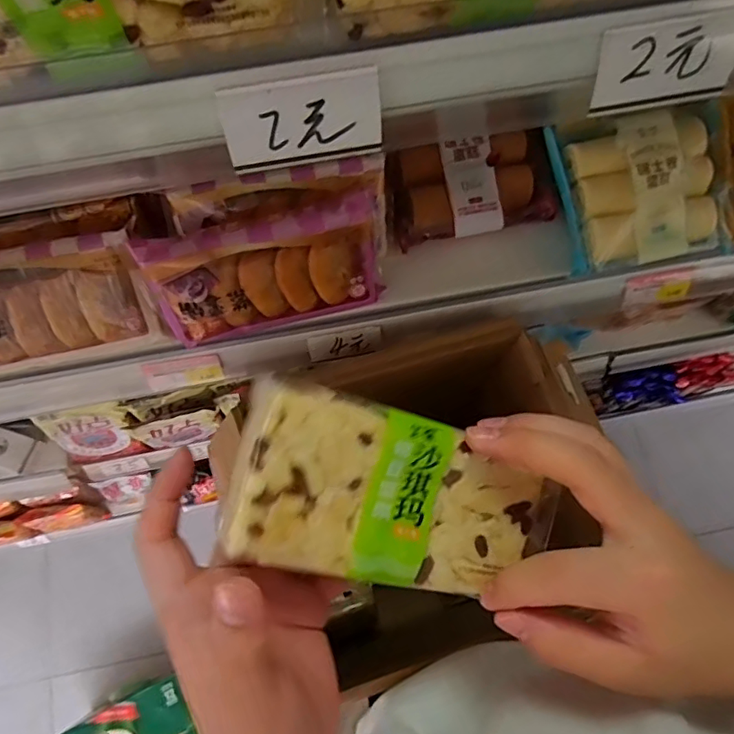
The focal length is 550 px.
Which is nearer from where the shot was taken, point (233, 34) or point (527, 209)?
point (233, 34)

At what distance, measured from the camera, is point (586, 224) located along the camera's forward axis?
502 millimetres

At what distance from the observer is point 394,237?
0.517 metres

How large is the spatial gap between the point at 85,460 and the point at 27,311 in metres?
0.448

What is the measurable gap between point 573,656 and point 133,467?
767 millimetres

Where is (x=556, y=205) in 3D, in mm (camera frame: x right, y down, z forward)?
(179, -152, 519)

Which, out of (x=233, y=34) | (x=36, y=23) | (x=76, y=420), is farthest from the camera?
(x=76, y=420)

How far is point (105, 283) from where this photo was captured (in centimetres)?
44.7

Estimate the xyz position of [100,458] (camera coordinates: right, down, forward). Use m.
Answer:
(-0.404, 0.138, 0.832)

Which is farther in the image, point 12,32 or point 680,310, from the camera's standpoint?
point 680,310

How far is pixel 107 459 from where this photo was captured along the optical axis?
837mm

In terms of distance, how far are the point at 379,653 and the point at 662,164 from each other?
652 mm

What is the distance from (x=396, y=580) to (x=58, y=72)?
254 millimetres

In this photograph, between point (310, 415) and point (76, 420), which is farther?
point (76, 420)

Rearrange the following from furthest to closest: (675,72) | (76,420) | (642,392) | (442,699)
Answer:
(642,392), (76,420), (442,699), (675,72)

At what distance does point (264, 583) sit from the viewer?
0.288m

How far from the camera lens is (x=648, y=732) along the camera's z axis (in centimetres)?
25.1

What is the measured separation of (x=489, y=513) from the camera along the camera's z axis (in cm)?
27.4

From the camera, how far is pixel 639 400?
1.191 meters

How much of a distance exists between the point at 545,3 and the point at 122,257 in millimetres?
337

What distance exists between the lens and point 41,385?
49.4cm

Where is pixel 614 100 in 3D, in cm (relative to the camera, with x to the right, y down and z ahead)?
(11.7, -12.6, 26.0)

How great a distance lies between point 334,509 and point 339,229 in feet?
0.860
